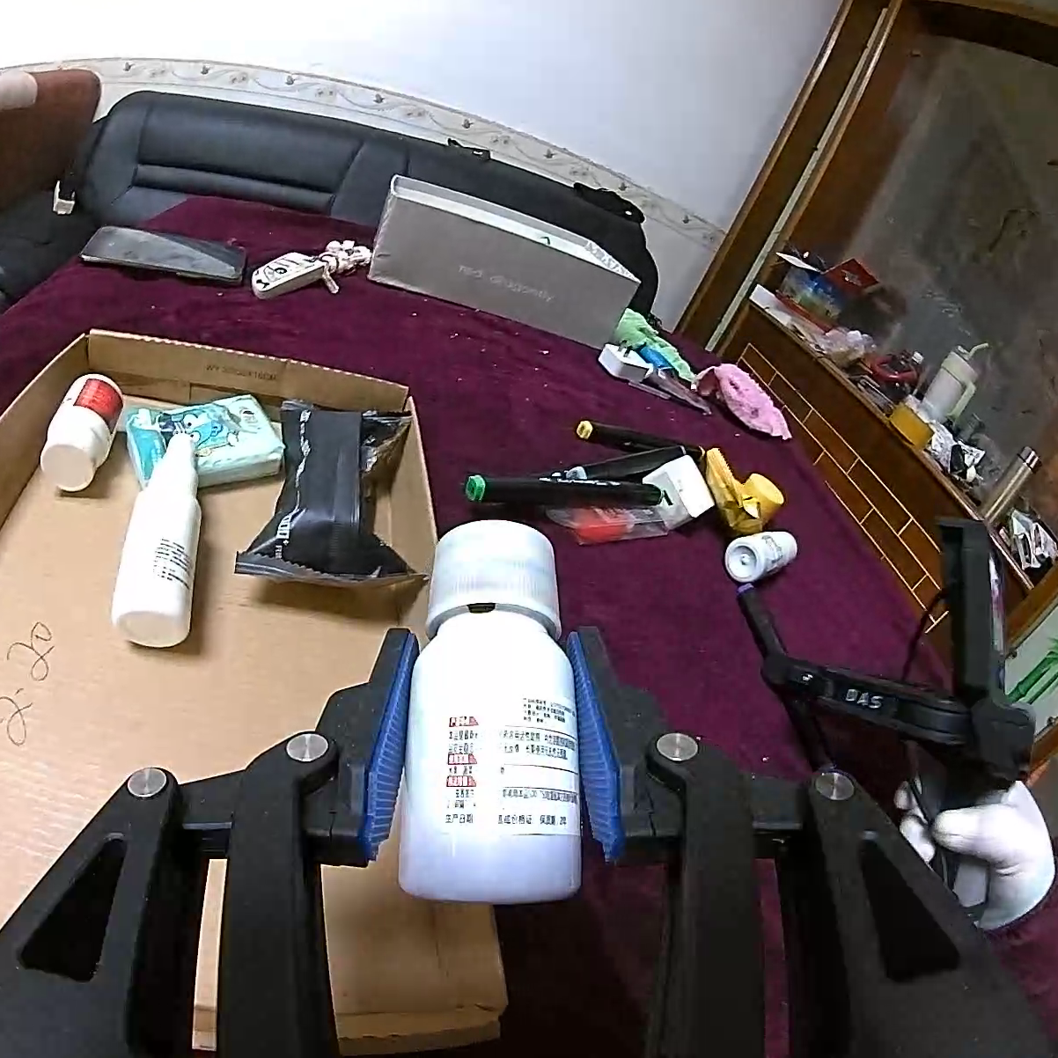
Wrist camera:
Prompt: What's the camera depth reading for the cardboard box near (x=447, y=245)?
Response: about 482 millimetres

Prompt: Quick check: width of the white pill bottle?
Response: about 29 millimetres

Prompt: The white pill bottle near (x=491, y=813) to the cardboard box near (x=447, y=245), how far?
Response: about 511 millimetres

